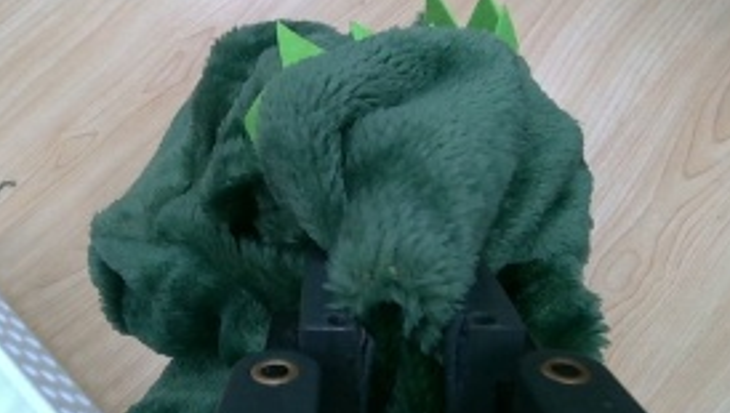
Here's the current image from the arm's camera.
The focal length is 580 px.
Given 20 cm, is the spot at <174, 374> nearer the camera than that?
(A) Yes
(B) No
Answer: (A)
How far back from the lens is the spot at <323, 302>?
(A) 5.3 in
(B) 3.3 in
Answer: (B)
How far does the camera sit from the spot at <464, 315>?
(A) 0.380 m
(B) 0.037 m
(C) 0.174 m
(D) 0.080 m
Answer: (D)
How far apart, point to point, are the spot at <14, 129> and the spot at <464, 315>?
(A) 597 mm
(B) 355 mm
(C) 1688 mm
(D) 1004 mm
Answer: (B)
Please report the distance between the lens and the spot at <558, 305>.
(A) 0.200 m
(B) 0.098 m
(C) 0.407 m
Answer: (B)
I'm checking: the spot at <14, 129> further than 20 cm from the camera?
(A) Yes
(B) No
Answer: (A)
